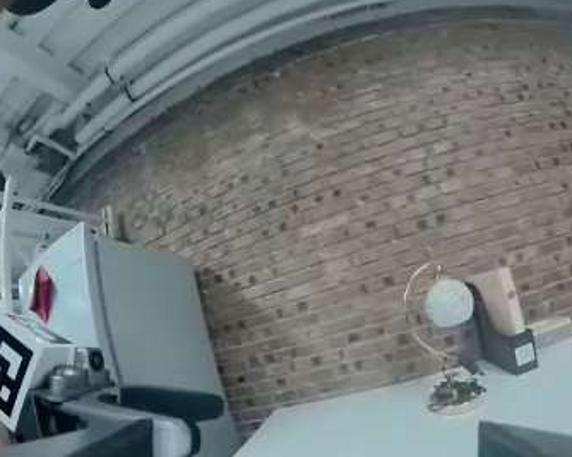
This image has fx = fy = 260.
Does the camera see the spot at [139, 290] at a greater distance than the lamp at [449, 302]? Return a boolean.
true
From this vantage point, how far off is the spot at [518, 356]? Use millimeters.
518 mm
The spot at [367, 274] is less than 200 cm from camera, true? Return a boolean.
true
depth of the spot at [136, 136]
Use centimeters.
159.8 cm
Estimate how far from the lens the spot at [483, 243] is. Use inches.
33.9 in
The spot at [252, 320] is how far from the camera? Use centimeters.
105.4 cm
